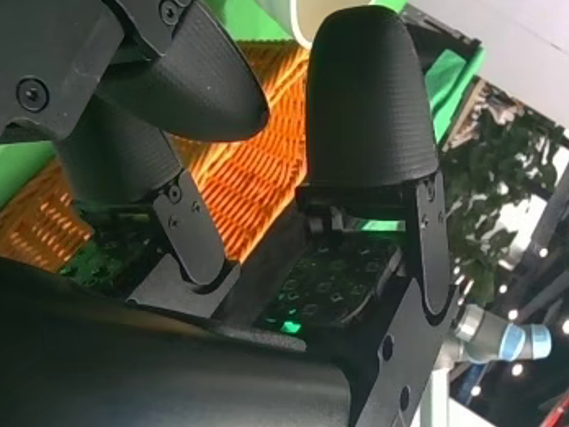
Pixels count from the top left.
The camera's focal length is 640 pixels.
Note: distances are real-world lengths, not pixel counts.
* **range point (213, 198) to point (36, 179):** 0.18 meters
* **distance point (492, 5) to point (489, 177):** 2.06 meters
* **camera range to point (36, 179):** 0.37 meters
